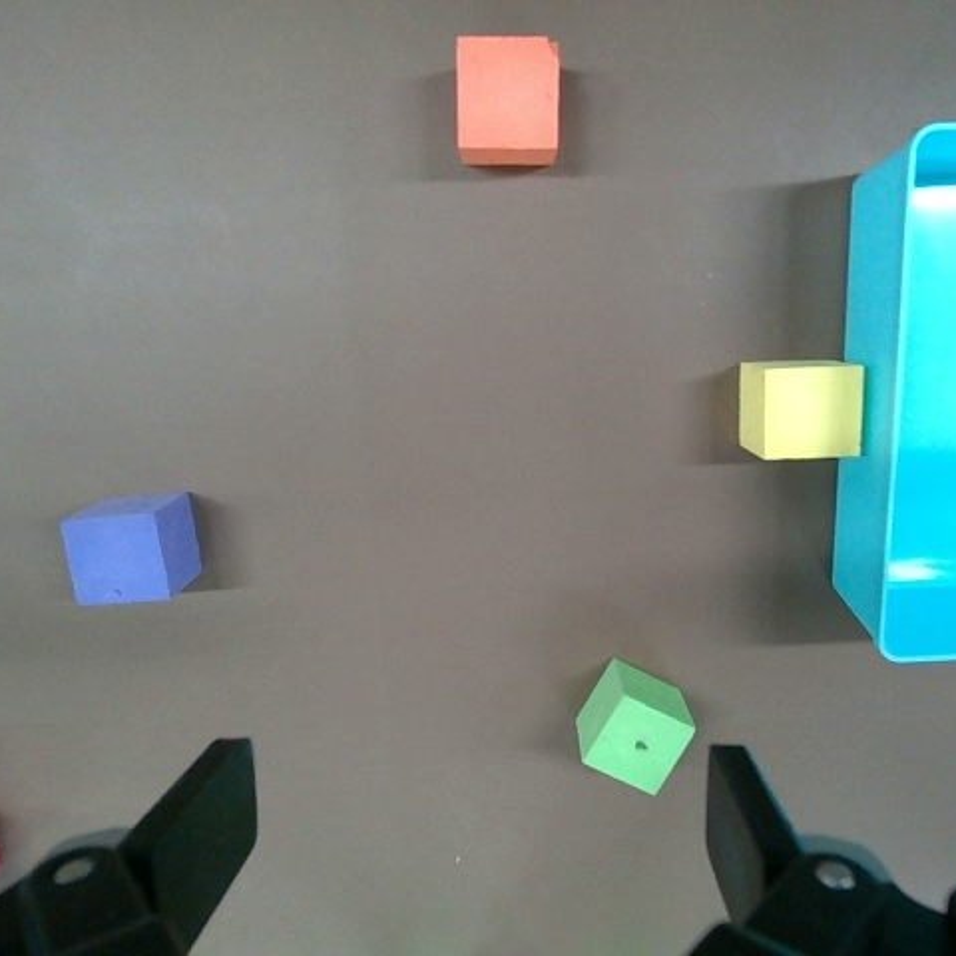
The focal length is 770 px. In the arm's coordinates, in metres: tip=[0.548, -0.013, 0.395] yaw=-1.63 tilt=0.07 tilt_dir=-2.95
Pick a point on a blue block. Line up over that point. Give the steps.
Blue block: at (132, 552)
Where the gripper would land: (507, 461)
Offset right in the image ≈ -0.245 m
Offset up in the image ≈ -0.047 m
Image right, in the arm's axes = (cos(yaw), sin(yaw)) = (cos(-1.63), sin(-1.63)) = (-0.059, -0.998)
Image up, in the arm's axes = (-sin(yaw), cos(yaw)) = (0.998, -0.059)
Move = offset right × image right + offset up × image up = -0.245 × (-0.059, -0.998) + (-0.047) × (0.998, -0.059) = (-0.032, 0.247) m
New position = tip + move = (0.548, -0.013) + (-0.032, 0.247) = (0.516, 0.234) m
Distance to move = √((-0.032)² + 0.247²) = 0.249 m
Lined up before the move (within 0.02 m)? 0.249 ≥ 0.02, so no
